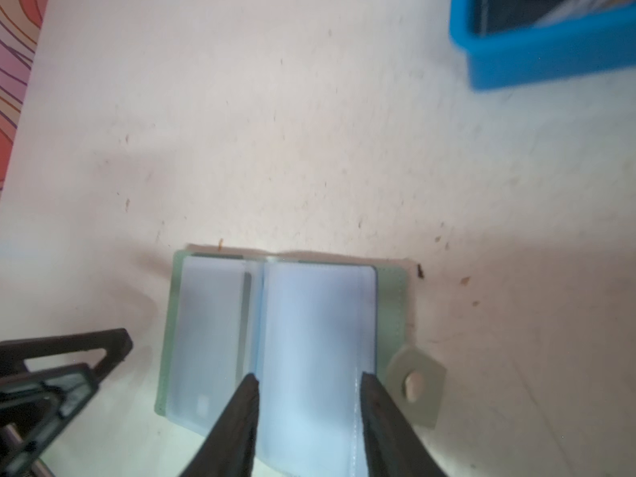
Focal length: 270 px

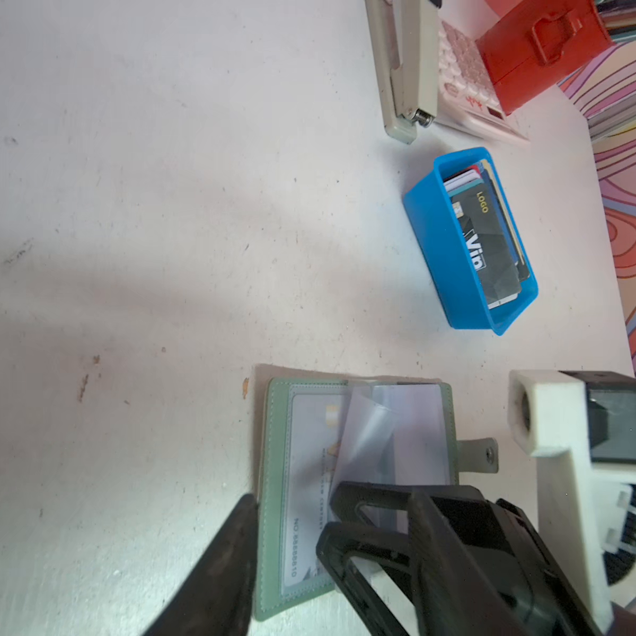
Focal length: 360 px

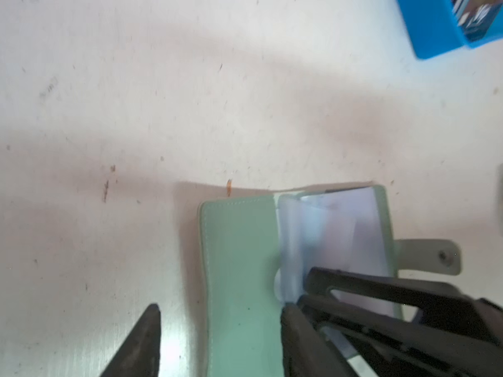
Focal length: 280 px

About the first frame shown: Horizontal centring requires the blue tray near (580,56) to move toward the left.
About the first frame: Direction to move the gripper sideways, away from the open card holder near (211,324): right.
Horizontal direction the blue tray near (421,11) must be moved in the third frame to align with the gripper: left.
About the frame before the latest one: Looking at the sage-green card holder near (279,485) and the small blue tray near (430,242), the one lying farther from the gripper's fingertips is the small blue tray.
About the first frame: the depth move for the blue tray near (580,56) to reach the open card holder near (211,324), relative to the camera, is farther
